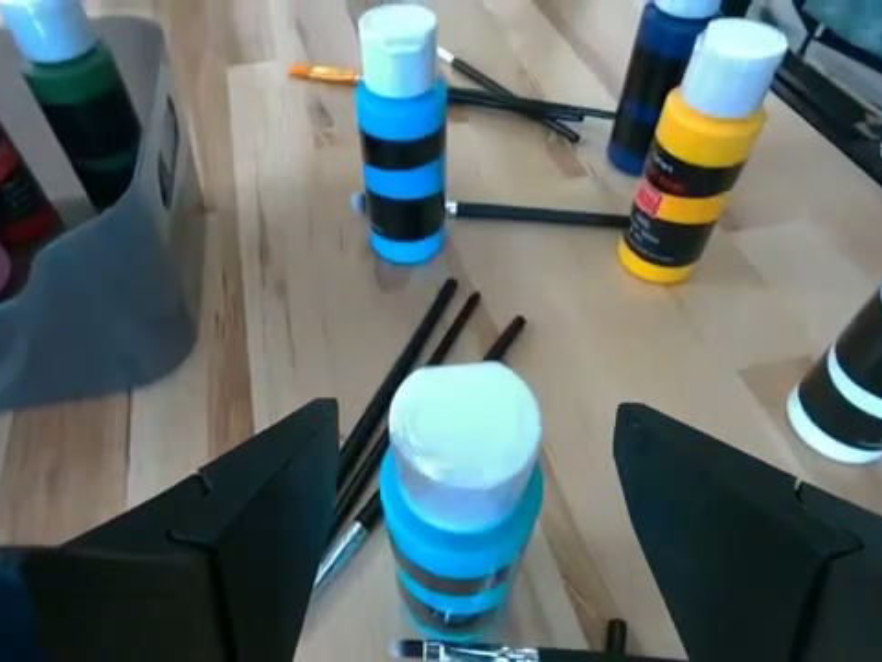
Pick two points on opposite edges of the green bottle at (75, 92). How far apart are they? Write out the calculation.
True size ≈ 3.2 cm
Endpoints: (43, 109), (117, 72)
Apparent size = √((117 − 43)² + (109 − 72)²) = 83 px
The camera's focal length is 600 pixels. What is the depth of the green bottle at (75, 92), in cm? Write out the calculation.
Distance = focal length × true size / apparent size = 600 × 3.2 / 83 = 23.1 cm
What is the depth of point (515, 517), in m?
0.114
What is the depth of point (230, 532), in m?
0.062
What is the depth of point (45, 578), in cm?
3.6
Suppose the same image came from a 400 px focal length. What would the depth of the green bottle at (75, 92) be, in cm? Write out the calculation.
Distance = focal length × true size / apparent size = 400 × 3.2 / 83 = 15.4 cm
